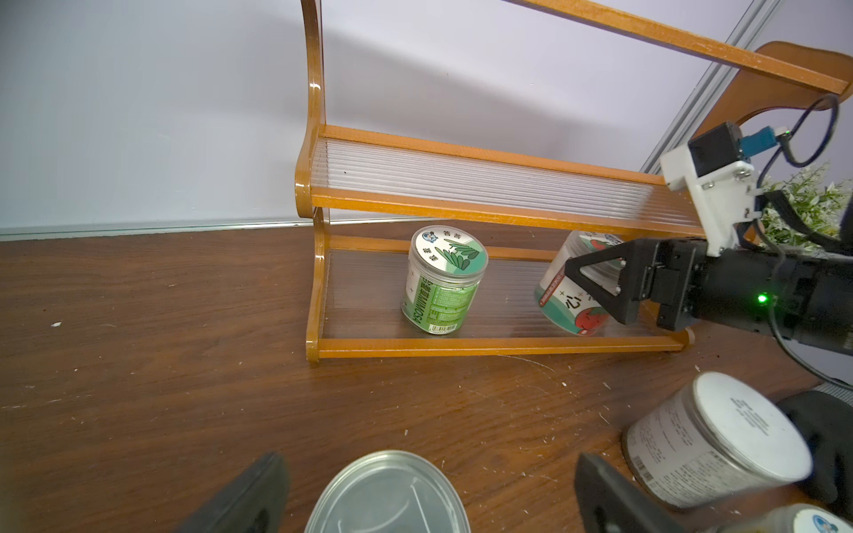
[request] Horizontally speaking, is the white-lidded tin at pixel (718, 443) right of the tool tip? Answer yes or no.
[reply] yes
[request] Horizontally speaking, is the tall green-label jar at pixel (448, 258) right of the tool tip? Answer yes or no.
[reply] yes
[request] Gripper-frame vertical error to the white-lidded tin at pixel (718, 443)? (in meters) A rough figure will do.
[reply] The gripper should go 0.12 m down.
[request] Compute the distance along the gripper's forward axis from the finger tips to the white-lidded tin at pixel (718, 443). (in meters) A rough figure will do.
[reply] About 0.09 m, forward only.
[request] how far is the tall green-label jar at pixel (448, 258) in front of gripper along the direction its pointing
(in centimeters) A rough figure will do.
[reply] Still 22 cm.
